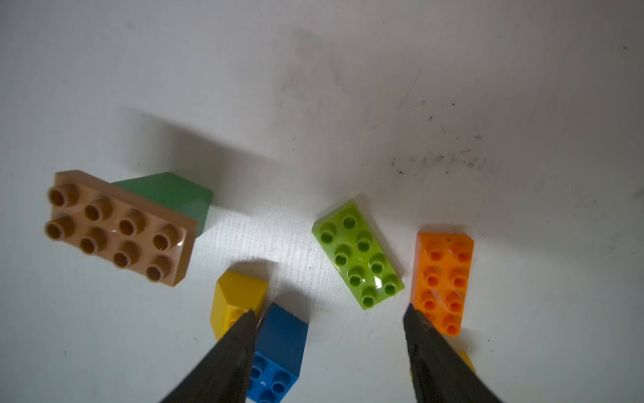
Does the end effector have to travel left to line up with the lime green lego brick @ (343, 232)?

no

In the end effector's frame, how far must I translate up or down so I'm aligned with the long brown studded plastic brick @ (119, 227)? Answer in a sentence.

The up/down offset of the long brown studded plastic brick @ (119, 227) from the tool axis, in the gripper's own frame, is 33 millimetres up.

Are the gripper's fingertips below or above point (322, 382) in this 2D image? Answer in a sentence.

The gripper's fingertips appear above point (322, 382) in the 2D image.

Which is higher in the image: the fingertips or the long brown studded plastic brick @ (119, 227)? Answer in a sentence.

The long brown studded plastic brick @ (119, 227) is higher in the image.

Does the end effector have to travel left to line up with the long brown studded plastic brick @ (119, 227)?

yes

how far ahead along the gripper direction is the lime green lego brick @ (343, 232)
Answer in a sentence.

Moving straight along its axis, the tool tip reaches the level of the lime green lego brick @ (343, 232) after 57 millimetres.

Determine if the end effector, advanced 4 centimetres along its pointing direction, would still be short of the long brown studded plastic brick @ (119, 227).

no

